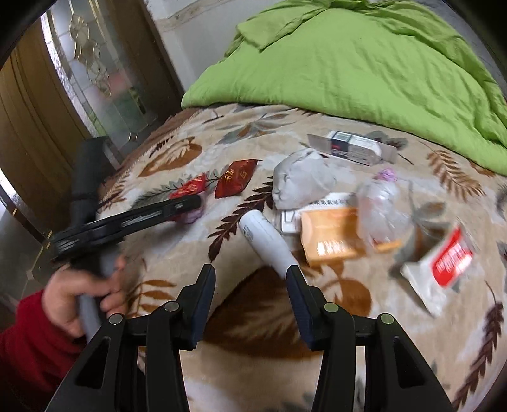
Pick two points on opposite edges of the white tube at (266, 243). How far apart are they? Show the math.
Real span: about 2.9 cm
Endpoints: (257, 252), (279, 234)
Span in the image = sqrt((279 - 257)^2 + (252 - 234)^2) = 28 px
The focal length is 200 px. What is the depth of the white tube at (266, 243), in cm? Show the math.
Depth = focal length * real span / span in the image = 200 * 2.9 / 28 = 20.7 cm
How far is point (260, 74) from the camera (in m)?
0.407
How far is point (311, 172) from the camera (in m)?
0.178
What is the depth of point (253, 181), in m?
0.278
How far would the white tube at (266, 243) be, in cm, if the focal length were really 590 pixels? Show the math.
Depth = focal length * real span / span in the image = 590 * 2.9 / 28 = 61.1 cm
